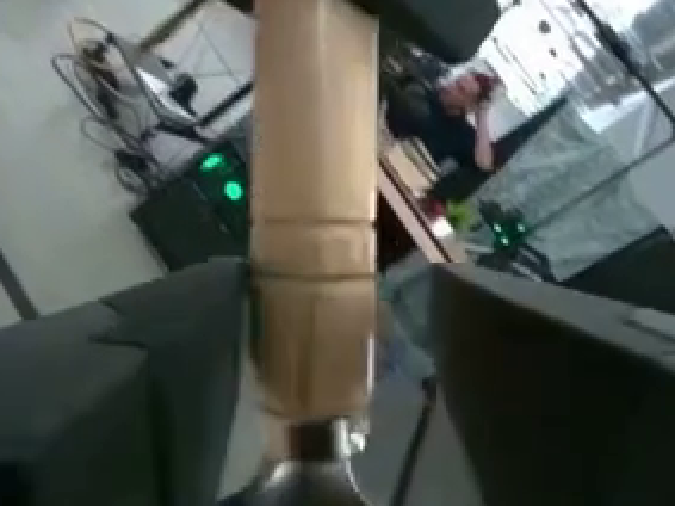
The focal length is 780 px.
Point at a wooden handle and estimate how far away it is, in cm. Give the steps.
Pixel: (316, 34)
Edge pixels: (254, 176), (375, 176)
Size in pixels = 375 - 254 = 121 px
True size ≈ 1.6 cm
Depth = focal length * true size / size in pixels = 780 * 1.6 / 121 = 10.3 cm
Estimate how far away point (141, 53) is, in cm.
380.3
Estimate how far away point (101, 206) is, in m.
2.869
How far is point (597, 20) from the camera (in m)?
4.460
